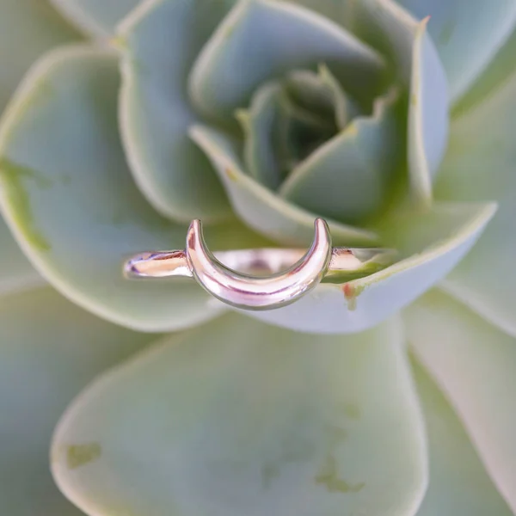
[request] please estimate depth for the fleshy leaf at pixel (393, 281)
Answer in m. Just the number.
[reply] 0.068
